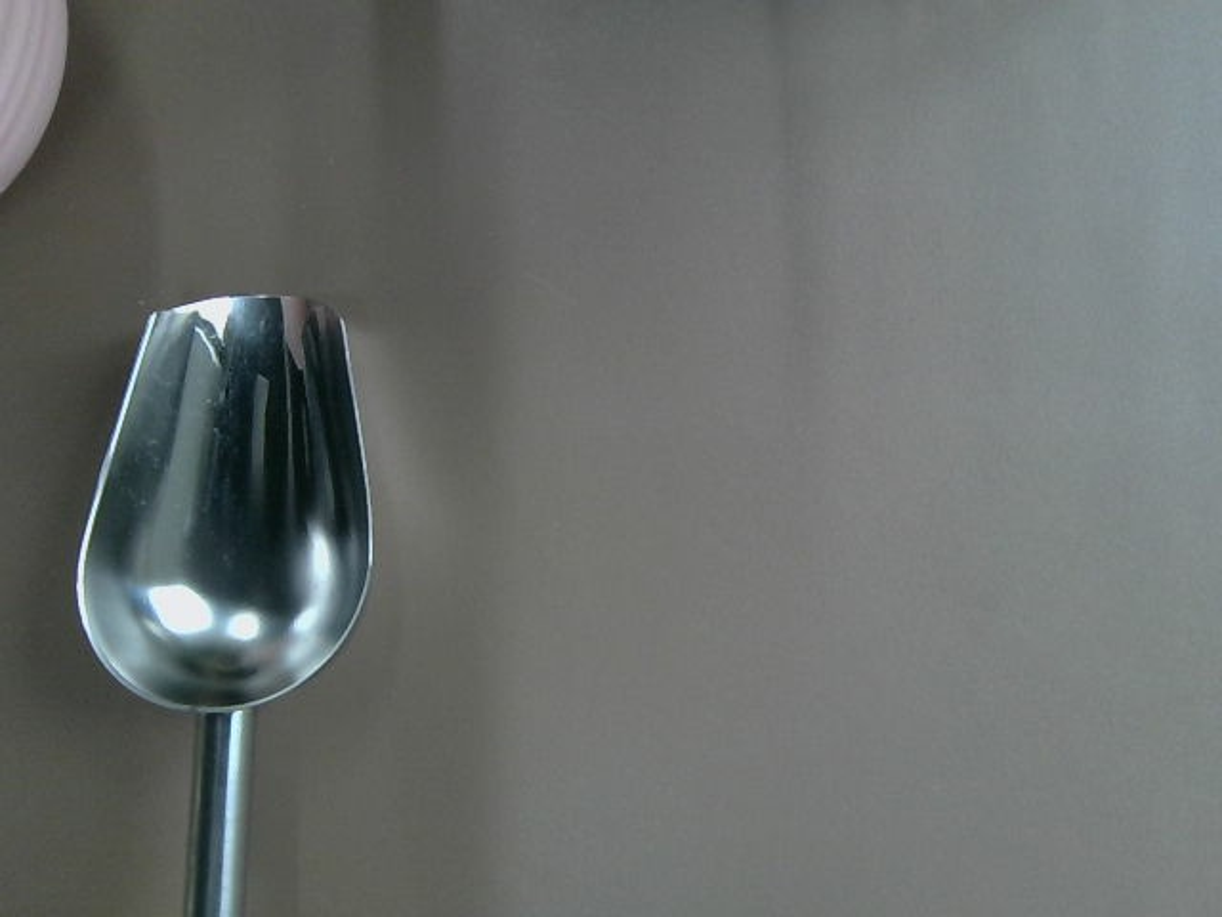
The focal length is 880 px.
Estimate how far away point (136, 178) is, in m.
0.334
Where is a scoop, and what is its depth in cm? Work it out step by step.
Pixel: (226, 553)
Endpoints: (79, 564), (348, 634)
Size in the image = √((348 − 79)² + (634 − 564)²) = 278 px
Real size ≈ 9.4 cm
Depth = focal length × real size / size in the image = 880 × 9.4 / 278 = 29.8 cm
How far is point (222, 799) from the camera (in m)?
0.284
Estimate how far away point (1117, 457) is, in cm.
33.0
